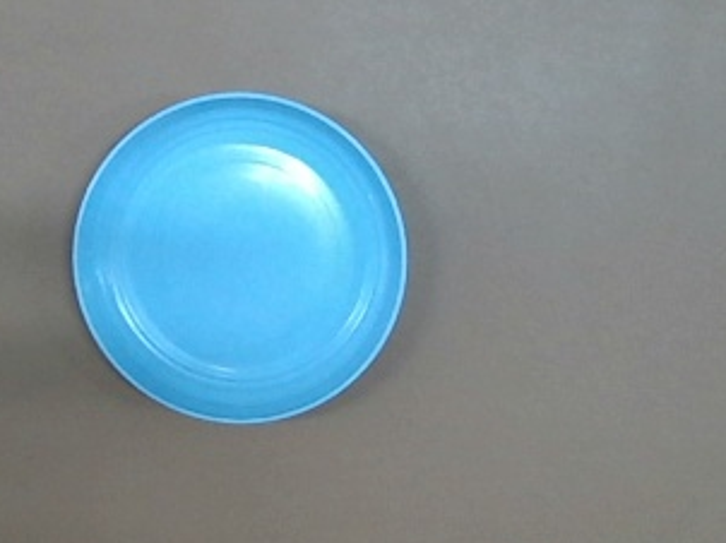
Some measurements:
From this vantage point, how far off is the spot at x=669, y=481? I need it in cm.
Around 60.3 centimetres
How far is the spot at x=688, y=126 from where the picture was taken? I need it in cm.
Around 57.2 centimetres
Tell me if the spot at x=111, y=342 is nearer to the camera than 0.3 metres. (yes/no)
No
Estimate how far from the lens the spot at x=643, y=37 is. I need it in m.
Around 0.563 metres
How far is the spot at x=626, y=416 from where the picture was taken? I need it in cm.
Around 59.6 centimetres
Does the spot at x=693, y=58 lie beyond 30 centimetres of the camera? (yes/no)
Yes
